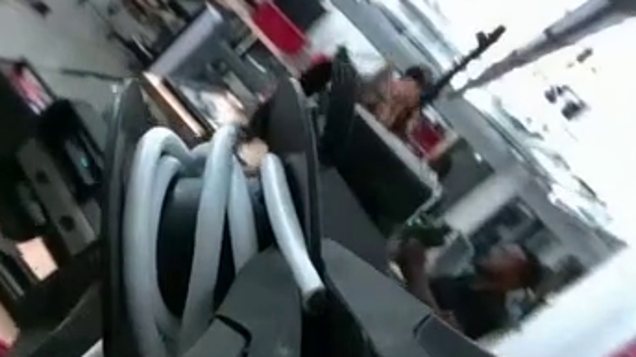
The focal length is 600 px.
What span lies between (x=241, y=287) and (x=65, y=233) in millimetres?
153

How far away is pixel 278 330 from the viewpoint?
0.231ft

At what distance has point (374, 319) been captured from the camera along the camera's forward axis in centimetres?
7.5

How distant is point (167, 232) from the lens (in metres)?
0.110

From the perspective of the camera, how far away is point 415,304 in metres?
0.079

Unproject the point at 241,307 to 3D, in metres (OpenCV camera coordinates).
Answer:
(-0.010, 0.017, 0.076)

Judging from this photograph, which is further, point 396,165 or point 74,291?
point 396,165

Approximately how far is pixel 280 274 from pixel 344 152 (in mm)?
175

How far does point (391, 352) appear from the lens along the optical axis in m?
0.067

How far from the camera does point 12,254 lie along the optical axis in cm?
83.7

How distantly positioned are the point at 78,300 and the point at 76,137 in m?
0.064

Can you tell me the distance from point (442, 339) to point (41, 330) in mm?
167

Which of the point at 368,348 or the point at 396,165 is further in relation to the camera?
the point at 396,165

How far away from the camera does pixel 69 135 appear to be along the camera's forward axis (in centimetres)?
21.4

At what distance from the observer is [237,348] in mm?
66

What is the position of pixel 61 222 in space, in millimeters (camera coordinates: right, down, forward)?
(-97, 17, 216)
